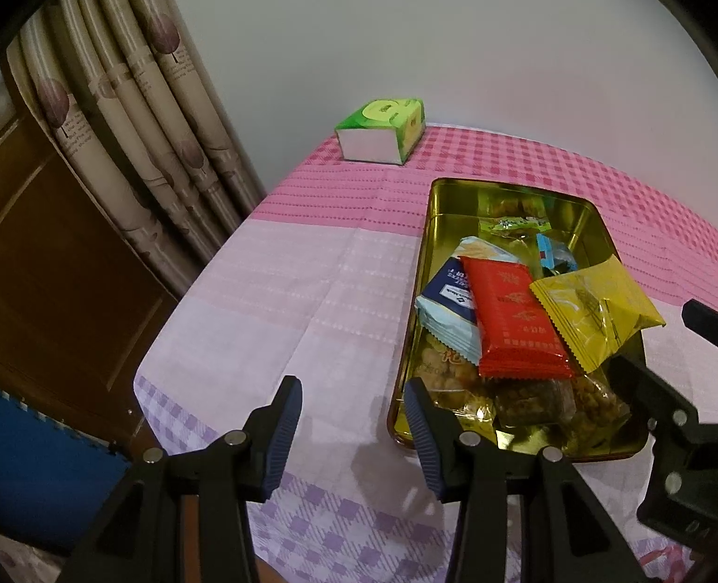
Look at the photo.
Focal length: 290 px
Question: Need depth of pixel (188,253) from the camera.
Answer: 0.699 m.

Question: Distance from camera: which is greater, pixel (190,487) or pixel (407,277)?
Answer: Pixel (407,277).

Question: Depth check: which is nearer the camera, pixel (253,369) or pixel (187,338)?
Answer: Pixel (253,369).

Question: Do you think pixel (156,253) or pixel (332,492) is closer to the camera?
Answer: Pixel (332,492).

